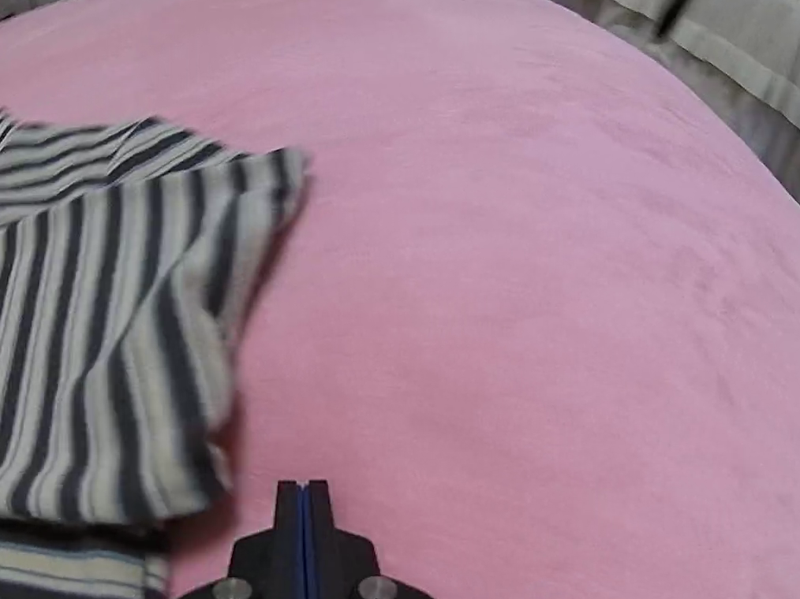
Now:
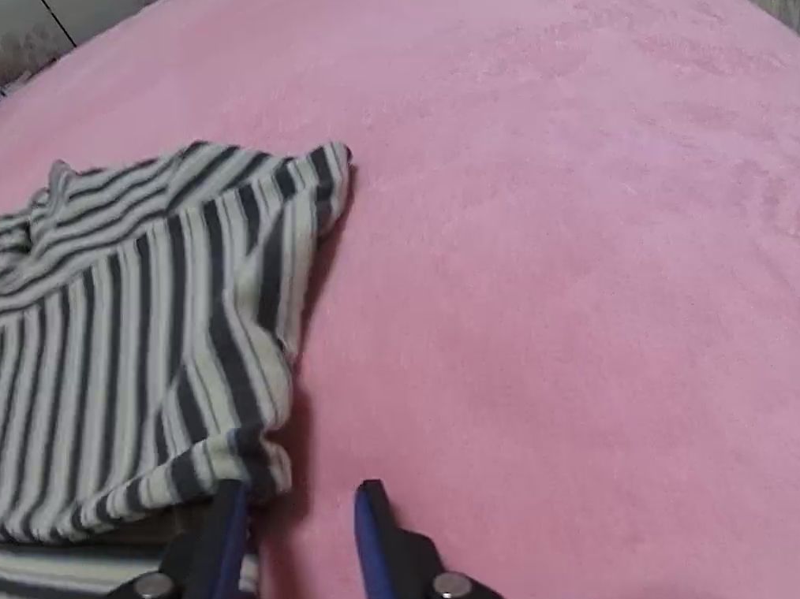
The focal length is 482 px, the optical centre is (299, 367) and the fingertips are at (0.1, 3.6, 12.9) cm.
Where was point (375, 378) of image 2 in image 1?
[315, 381]
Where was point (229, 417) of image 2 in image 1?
[168, 409]
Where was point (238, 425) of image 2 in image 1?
[179, 420]
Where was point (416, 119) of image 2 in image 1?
[379, 146]
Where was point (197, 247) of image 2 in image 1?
[135, 221]
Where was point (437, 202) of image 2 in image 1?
[393, 227]
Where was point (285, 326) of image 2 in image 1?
[231, 319]
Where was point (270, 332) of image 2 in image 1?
[215, 323]
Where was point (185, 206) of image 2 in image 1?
[128, 178]
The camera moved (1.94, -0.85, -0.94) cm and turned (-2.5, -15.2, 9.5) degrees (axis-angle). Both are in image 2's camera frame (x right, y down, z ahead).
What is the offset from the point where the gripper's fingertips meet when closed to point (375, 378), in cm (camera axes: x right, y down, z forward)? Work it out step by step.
In image 1: (315, 381)
Lens distortion: small
Without the rotation = (315, 381) rotated by (2.5, 15.2, -9.5) degrees = (447, 346)
Disparity in x = 447 − 375 = 72 px
Pixels from centre = 447 − 299 = 148 px
Depth = (focal length × move right − pixels from centre × move ahead) / disparity = (482 × 1.94 − 148 × (-0.94)) / 72 = (935.08 − (-139.12)) / 72 = 1074.2 / 72 = 14.9 cm
Right of the camera = (x − centre x) × depth / focal length = (375 − 299) × 14.9 / 482 = 2.3 cm
Down from the camera = (y − centre y) × depth / focal length = (378 − 367) × 14.9 / 482 = 0.3 cm
Offset = (right, down, depth) − fingertips = (2.3, 0.3, 14.9) − (0.1, 3.6, 12.9) = (2.2, -3.3, 2.0) cm
Would the fingertips close on that exact spot? no
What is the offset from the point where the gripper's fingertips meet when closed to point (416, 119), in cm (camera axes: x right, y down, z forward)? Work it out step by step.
In image 1: (379, 146)
Lens distortion: too large to triangulate
Estimated depth ≈ 21.1 cm
Right of the camera ≈ 5.8 cm
Down from the camera ≈ -12.3 cm
Offset = (right, down, depth) − fingertips = (5.8, -12.3, 21.1) − (0.1, 3.6, 12.9) = (5.7, -15.9, 8.2) cm
Would the fingertips close on that exact spot? no
